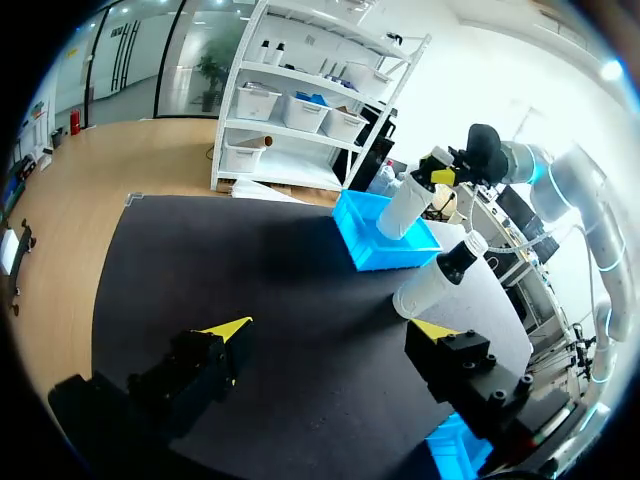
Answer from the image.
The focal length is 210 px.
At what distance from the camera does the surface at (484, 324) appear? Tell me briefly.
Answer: The depth is 456 millimeters.
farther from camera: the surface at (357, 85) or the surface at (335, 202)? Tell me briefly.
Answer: The surface at (335, 202) is more distant.
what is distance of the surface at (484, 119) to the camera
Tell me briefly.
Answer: The depth is 1883 millimeters.
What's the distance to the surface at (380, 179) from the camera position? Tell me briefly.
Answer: Maybe 2059 millimeters.
